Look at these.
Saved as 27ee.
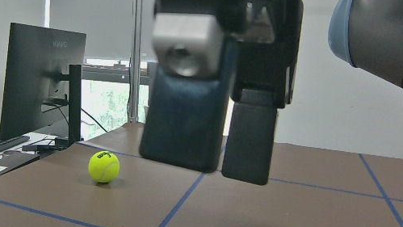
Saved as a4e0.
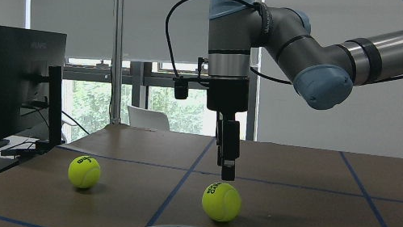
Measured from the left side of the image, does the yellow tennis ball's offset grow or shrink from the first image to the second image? grow
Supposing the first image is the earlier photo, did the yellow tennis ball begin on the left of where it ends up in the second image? yes
